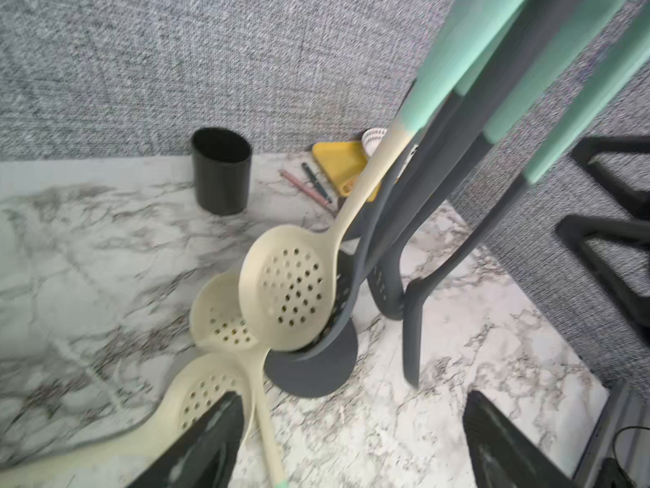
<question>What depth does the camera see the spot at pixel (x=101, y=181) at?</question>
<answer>Estimated at 0.412 m.</answer>
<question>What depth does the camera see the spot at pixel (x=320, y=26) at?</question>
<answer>Estimated at 0.474 m.</answer>
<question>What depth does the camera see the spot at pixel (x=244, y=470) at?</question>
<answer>Estimated at 0.270 m.</answer>
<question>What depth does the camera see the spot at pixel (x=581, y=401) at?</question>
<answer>Estimated at 0.438 m.</answer>
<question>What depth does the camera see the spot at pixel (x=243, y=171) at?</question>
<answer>Estimated at 0.396 m.</answer>
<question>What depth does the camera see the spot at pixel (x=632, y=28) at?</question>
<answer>Estimated at 0.109 m.</answer>
